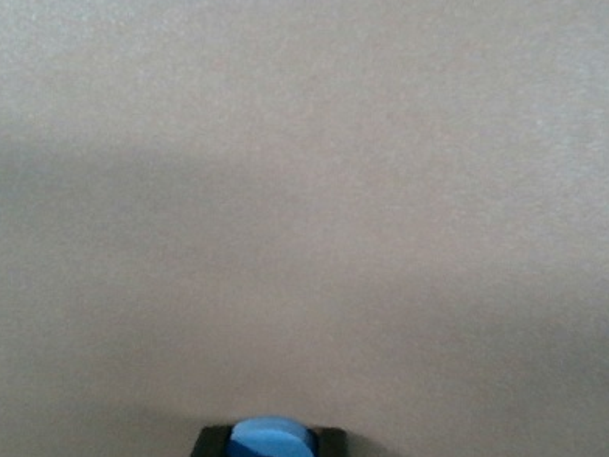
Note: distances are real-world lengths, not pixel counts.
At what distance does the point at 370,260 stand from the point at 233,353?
0.042 m

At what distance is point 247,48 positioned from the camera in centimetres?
14.3

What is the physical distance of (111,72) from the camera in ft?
0.477

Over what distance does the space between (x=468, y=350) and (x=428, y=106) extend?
0.060 metres

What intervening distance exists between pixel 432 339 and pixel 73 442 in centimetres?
9.7

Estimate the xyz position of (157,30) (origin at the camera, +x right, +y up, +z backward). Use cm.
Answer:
(-3.5, 4.6, -14.4)

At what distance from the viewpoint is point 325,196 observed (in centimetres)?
14.6

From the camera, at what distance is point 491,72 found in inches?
5.53

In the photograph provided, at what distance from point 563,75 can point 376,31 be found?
44 mm

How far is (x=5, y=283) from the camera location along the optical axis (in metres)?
0.153

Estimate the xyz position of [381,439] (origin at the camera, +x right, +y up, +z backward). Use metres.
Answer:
(0.020, -0.054, -0.152)

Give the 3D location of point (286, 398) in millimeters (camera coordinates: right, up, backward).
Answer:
(-5, -43, -152)

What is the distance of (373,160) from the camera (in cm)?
14.4

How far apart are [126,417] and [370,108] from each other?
0.328ft

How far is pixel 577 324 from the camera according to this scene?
0.146 metres

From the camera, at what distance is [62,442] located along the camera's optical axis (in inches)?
6.17

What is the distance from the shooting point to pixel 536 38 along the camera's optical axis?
5.47 inches

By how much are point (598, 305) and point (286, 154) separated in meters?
0.084
